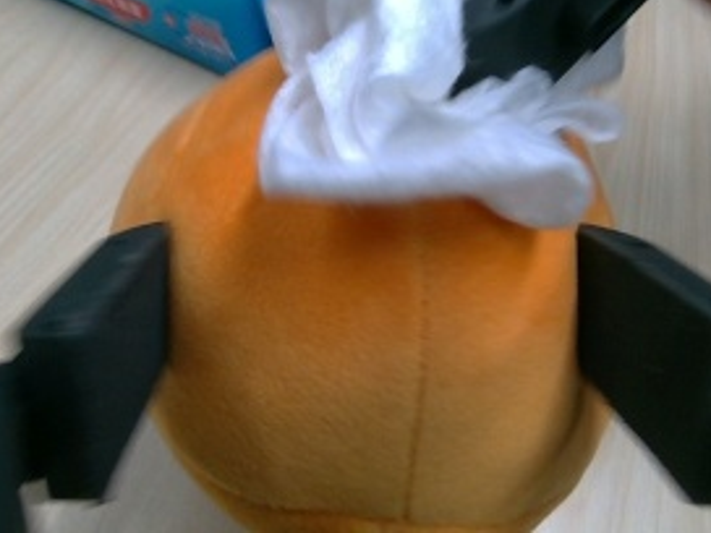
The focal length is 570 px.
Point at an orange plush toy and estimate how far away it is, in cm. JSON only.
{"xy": [377, 403], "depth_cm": 8.4}
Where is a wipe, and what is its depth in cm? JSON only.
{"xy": [369, 137], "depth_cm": 6.9}
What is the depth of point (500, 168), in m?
0.077
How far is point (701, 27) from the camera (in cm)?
33.4
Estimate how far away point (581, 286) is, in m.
0.088
